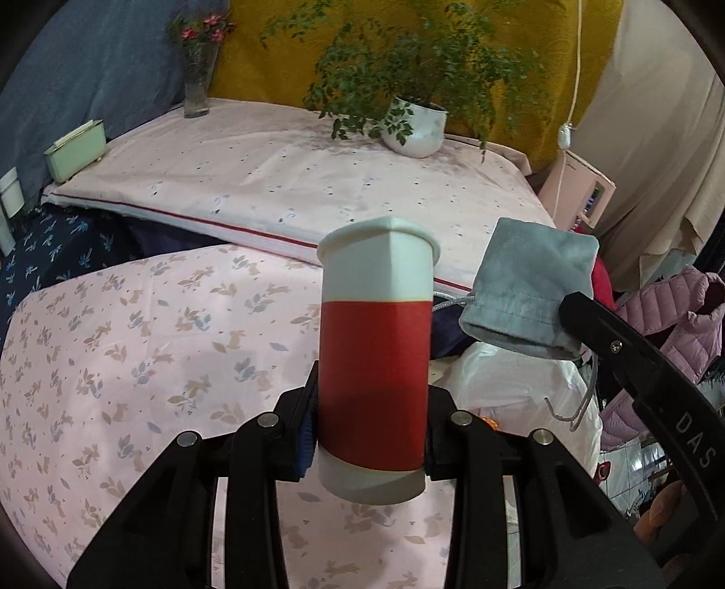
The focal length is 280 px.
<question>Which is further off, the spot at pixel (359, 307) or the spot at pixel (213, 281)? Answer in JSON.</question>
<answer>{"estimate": "spot at pixel (213, 281)"}</answer>
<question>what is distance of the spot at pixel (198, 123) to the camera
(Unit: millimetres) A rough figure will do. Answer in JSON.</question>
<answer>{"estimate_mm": 624}</answer>
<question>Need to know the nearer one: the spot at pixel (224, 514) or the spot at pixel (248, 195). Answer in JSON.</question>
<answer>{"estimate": "spot at pixel (224, 514)"}</answer>
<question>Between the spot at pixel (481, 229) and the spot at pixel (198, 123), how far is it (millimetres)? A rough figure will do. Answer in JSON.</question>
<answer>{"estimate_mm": 840}</answer>
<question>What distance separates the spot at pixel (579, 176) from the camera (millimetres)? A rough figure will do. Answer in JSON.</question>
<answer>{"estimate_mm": 512}</answer>
